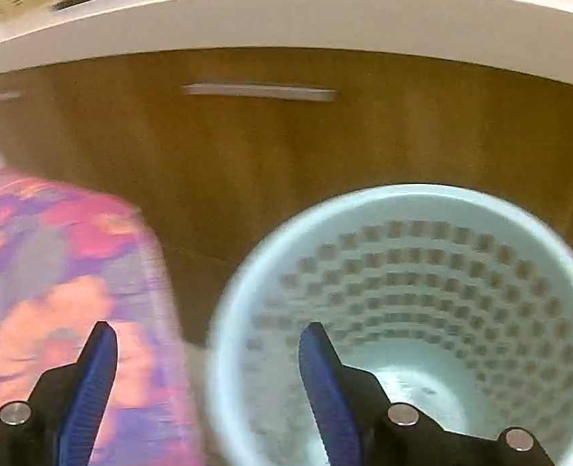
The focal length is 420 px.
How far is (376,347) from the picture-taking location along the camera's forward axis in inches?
17.79

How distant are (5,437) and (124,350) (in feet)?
0.504

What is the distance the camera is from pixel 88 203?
32.0cm

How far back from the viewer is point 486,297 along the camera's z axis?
1.138 ft

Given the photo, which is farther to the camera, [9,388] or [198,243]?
[198,243]

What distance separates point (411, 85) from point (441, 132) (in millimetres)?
45

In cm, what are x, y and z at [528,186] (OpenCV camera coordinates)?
(20.5, -3.8, 30.5)

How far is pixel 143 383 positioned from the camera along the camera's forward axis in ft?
0.665

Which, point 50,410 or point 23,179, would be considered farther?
point 23,179

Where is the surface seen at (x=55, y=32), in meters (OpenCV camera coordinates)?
(-0.255, -0.234, 0.384)

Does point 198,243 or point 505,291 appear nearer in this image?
point 505,291

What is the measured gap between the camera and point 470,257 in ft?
1.110

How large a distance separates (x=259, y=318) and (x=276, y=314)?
2.5 cm

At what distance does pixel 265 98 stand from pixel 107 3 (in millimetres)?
220

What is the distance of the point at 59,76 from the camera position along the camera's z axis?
0.460 m

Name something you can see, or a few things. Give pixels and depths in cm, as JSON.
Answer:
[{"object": "pale blue perforated plastic basket", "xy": [416, 335], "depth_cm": 43.6}, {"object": "brown wooden cabinets", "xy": [349, 146], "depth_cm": 36.7}]

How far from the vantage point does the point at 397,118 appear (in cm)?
32.3

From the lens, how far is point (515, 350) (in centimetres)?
32.5
